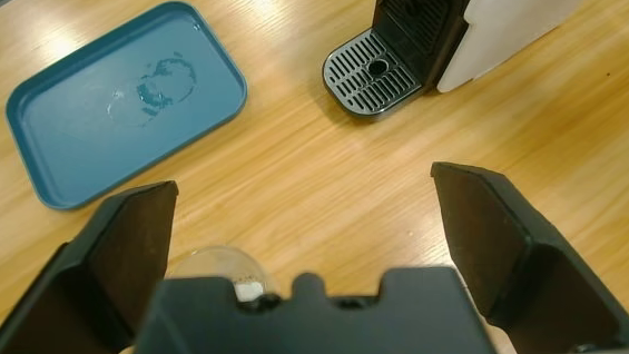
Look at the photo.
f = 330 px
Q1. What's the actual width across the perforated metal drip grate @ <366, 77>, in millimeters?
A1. 73 millimeters

